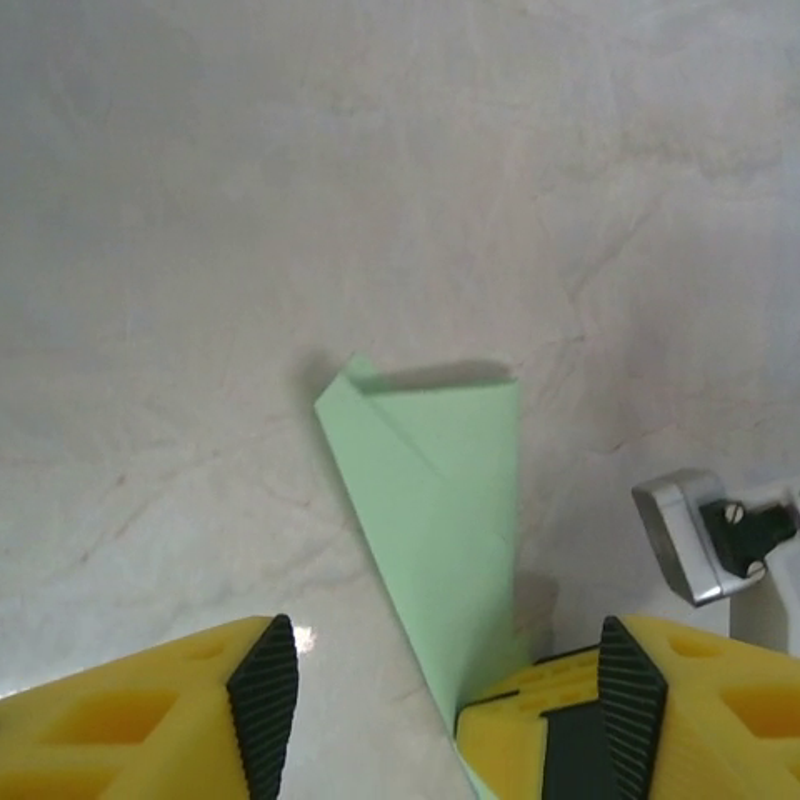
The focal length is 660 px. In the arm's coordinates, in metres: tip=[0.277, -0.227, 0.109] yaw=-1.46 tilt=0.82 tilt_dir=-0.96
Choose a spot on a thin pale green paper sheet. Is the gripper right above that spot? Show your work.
Thin pale green paper sheet: at (425, 457)
Spot straight below the gripper: (185, 523)
Gap right in the image ≈ 0.076 m
Gap up in the image ≈ 0.007 m
Image right, in the arm's axes = (cos(yaw), sin(yaw)) = (cos(-1.46), sin(-1.46)) = (0.111, -0.994)
Image up, in the arm's axes = (-sin(yaw), cos(yaw)) = (0.994, 0.111)
Move = gap right * image right + gap up * image up = 0.076 * (0.111, -0.994) + 0.007 * (0.994, 0.111) = (0.015, -0.075) m
New position = tip + move = (0.277, -0.227) + (0.015, -0.075) = (0.292, -0.302) m
Length of the move = sqrt(0.015^2 + (-0.075)^2) = 0.076 m
Lined up (within 0.02 m)? 0.076 >= 0.02, so no
